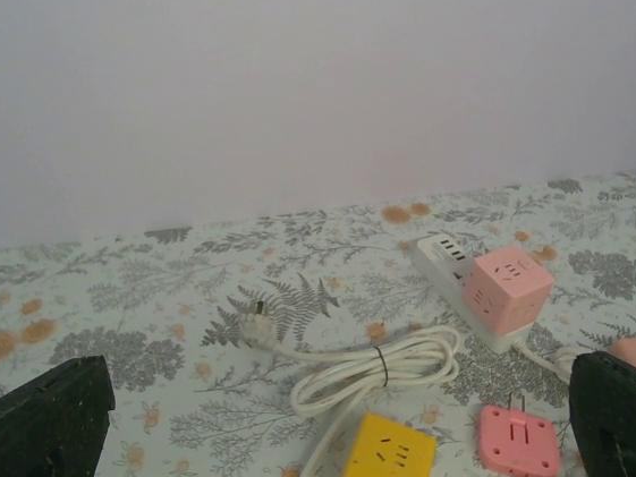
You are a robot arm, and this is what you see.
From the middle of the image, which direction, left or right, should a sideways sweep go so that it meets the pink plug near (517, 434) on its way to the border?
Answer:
right
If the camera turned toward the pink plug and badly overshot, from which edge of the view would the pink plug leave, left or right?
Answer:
left
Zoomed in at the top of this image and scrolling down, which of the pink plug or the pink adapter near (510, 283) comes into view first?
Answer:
the pink adapter
